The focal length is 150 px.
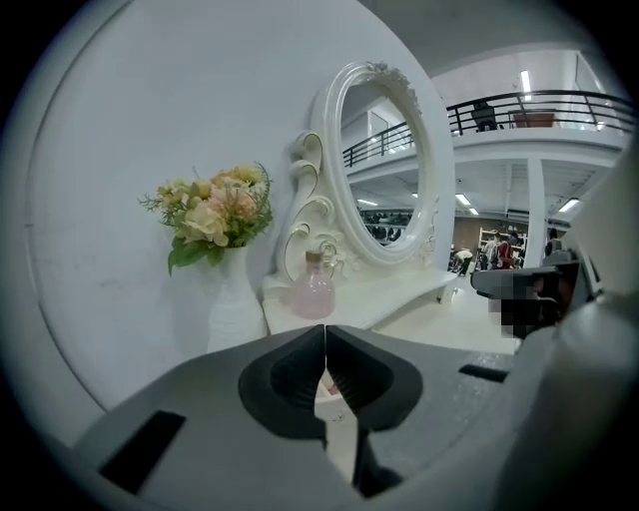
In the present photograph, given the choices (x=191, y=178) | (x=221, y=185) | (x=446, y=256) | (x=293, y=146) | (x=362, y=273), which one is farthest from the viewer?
(x=446, y=256)

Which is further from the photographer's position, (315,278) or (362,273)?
(362,273)

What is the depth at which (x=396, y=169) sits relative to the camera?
10.492ft

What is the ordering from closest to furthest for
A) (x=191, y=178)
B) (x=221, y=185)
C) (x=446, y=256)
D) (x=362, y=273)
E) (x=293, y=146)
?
(x=221, y=185), (x=191, y=178), (x=293, y=146), (x=362, y=273), (x=446, y=256)

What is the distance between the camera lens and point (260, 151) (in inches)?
9.48

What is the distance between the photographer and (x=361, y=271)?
1.259ft

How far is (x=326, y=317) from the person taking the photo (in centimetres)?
23.6

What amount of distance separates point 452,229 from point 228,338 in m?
1.25

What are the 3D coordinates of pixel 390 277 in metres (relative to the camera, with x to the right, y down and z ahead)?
(0.221, 0.079, 0.453)

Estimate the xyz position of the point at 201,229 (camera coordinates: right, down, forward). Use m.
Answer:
(-0.135, -0.027, 0.141)

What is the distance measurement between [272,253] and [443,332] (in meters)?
0.47

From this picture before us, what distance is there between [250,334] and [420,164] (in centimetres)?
79.3

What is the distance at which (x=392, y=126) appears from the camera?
3309 mm

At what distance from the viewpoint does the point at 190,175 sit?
192 millimetres

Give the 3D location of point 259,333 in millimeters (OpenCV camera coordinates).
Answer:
(-102, 132, 219)

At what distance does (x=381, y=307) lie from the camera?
27.4 cm

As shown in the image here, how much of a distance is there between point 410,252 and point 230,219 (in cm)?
51.8

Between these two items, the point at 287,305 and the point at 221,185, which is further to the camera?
the point at 287,305

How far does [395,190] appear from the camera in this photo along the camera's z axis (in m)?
3.60

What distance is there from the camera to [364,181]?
4.10m

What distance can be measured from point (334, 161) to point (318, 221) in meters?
0.12

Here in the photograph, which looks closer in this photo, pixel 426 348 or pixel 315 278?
pixel 426 348

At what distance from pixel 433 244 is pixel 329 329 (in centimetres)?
68.1
